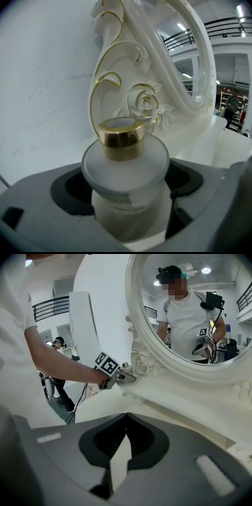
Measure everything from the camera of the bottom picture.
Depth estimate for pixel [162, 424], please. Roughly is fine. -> The depth is 3 in.
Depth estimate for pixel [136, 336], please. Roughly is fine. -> The depth is 13 in.
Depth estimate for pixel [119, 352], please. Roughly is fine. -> The depth is 24 in.
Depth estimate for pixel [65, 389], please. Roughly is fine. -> The depth is 32 in.
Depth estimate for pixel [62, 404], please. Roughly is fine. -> The depth is 66 in.
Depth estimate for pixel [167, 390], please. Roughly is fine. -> The depth is 11 in.
